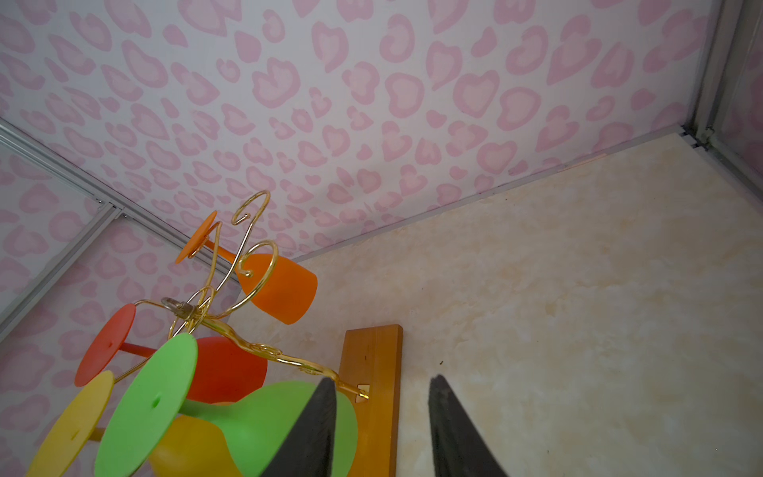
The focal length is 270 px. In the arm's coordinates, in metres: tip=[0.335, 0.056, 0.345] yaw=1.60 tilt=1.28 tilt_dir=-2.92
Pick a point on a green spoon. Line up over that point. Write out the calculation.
Green spoon: pixel (255, 423)
Going straight down, the gripper lands at: (533, 469)
Offset right in the picture ≈ -0.146 m
Offset up in the picture ≈ 0.016 m
Picture right, in the arm's axes = (cos(yaw), sin(yaw)) = (cos(1.60), sin(1.60)) = (-0.029, 1.000)
Picture up, in the arm's axes = (-sin(yaw), cos(yaw)) = (-1.000, -0.029)
Move = offset right * picture right + offset up * picture up = -0.146 * (-0.029, 1.000) + 0.016 * (-1.000, -0.029) = (-0.012, -0.146) m
Target = tip + move = (0.335, 0.056) + (-0.012, -0.146) = (0.323, -0.090) m
Length of the move = sqrt((-0.012)^2 + (-0.146)^2) = 0.146 m
Lined up to begin with (within 0.02 m)? 0.146 >= 0.02, so no
